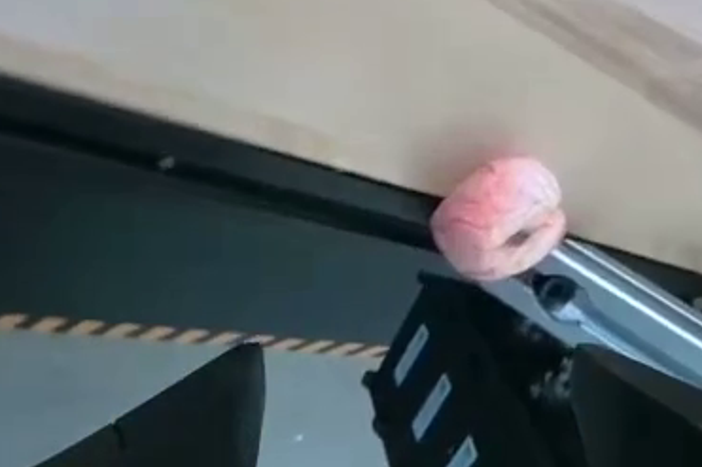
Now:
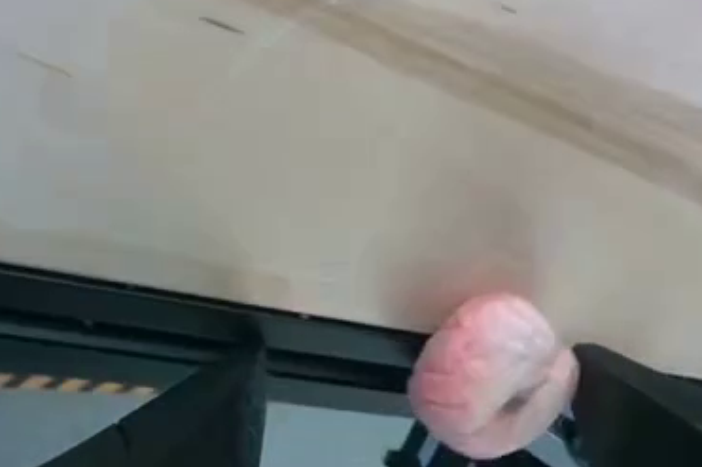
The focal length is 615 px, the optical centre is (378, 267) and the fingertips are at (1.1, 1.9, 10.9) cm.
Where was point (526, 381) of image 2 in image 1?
[532, 221]
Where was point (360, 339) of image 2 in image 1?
[385, 196]
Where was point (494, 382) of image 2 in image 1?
[511, 215]
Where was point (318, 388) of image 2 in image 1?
[344, 237]
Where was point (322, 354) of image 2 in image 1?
[352, 204]
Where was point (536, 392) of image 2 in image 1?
[536, 231]
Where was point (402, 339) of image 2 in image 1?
[419, 199]
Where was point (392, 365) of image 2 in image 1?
[409, 221]
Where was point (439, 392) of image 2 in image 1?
[468, 215]
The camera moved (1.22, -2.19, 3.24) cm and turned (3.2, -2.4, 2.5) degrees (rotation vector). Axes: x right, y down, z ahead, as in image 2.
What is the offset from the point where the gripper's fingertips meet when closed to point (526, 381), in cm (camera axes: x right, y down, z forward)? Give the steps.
Match in image 1: (532, 221)
Lens distortion: small
Without the rotation = (532, 221) rotated by (-3.2, 2.4, -2.5) degrees = (558, 248)
Shift in y = 248 − 381 = -133 px
Pixels from centre = 248 − 267 = -19 px
Depth = (focal length × move down − pixels from centre × move ahead) ÷ shift = (615 × (-2.19) − (-19) × 3.24) ÷ (-133) = (-1346.85 − (-61.56)) ÷ (-133) = -1285.29 ÷ (-133) = 9.7 cm
Right of the camera = (x − centre x) × depth ÷ focal length = (526 − 378) × 9.7 ÷ 615 = 2.3 cm
Down from the camera = (y − centre y) × depth ÷ focal length = (381 − 267) × 9.7 ÷ 615 = 1.8 cm
Offset = (right, down, depth) − fingertips = (2.3, 1.8, 9.7) − (1.1, 1.9, 10.9) = (1.2, -0.1, -1.2) cm
If I closed now, would that point be between the fingertips? yes
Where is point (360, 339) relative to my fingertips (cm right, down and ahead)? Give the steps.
Match in image 1: (385, 196)
Lens distortion: small
Without the rotation = (385, 196) rotated by (-3.2, 2.4, -2.5) degrees = (408, 230)
Shift in y = 230 − 339 = -109 px
Pixels from centre = 230 − 267 = -37 px
Depth = (focal length × move down − pixels from centre × move ahead) ÷ shift = (615 × (-2.19) − (-37) × 3.24) ÷ (-109) = (-1346.85 − (-119.88)) ÷ (-109) = -1226.97 ÷ (-109) = 11.3 cm
Right of the camera = (x − centre x) × depth ÷ focal length = (360 − 378) × 11.3 ÷ 615 = -0.3 cm
Down from the camera = (y − centre y) × depth ÷ focal length = (339 − 267) × 11.3 ÷ 615 = 1.3 cm
Offset = (right, down, depth) − fingertips = (-0.3, 1.3, 11.3) − (1.1, 1.9, 10.9) = (-1.4, -0.6, 0.4) cm
If I closed now, would that point be between the fingertips? maybe
